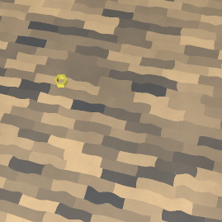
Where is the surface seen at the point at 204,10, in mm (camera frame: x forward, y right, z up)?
(299, 80, 86)

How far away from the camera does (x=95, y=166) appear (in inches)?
9.73

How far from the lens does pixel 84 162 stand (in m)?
0.249

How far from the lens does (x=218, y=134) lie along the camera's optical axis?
252 millimetres

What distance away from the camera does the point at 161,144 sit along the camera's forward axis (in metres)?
0.251

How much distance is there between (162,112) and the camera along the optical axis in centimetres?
26.2

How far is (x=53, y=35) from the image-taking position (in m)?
0.298

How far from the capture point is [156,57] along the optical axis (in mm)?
282

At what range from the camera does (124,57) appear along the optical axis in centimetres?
28.4

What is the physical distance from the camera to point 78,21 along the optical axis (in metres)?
0.302
